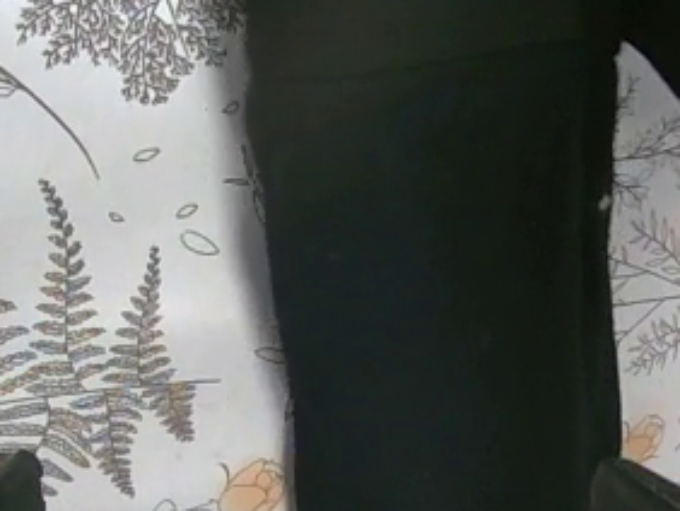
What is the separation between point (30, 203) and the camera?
194 millimetres

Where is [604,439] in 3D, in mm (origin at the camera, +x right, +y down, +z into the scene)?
(75, 53, 266)

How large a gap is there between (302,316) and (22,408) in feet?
0.219

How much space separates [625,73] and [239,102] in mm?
112

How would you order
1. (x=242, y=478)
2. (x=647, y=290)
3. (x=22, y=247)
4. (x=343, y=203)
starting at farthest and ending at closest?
(x=647, y=290), (x=242, y=478), (x=343, y=203), (x=22, y=247)

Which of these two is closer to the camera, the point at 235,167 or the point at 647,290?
the point at 235,167

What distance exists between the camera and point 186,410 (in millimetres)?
224

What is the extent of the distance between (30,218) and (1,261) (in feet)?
0.035

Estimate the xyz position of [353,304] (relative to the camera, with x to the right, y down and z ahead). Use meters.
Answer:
(0.003, 0.012, 0.225)

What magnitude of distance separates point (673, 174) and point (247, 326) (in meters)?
0.138

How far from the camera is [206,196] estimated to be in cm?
21.3

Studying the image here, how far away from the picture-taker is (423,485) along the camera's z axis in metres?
0.246

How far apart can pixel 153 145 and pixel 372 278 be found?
58 mm

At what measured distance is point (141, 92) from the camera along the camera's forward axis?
0.200 metres

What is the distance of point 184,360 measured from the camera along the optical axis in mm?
220

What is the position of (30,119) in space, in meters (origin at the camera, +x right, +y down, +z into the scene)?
(-0.061, -0.027, 0.190)

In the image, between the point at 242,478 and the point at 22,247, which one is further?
the point at 242,478

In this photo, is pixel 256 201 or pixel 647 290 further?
pixel 647 290

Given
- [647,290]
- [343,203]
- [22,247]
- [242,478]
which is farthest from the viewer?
[647,290]

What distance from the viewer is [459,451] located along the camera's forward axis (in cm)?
24.5

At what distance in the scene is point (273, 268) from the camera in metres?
0.221

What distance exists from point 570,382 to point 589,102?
72mm

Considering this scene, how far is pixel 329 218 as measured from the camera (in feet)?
0.711
